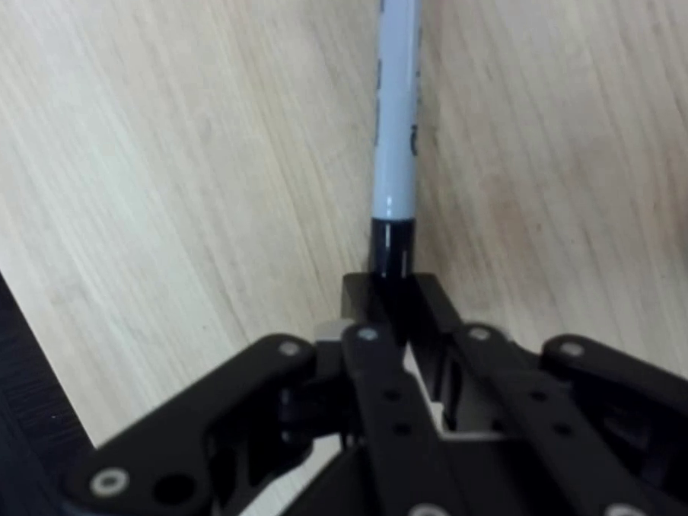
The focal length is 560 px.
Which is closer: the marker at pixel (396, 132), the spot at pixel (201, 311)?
the marker at pixel (396, 132)

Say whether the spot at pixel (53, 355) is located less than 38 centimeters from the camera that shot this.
yes

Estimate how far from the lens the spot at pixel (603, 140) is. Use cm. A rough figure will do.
17 centimeters

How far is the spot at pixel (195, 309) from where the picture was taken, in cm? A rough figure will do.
18 centimeters

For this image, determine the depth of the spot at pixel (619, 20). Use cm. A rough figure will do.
17 centimeters

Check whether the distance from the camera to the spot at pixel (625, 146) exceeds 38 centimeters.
no

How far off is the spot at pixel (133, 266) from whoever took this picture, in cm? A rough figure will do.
18 centimeters

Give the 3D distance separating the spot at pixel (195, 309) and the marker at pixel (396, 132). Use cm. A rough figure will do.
9 centimeters

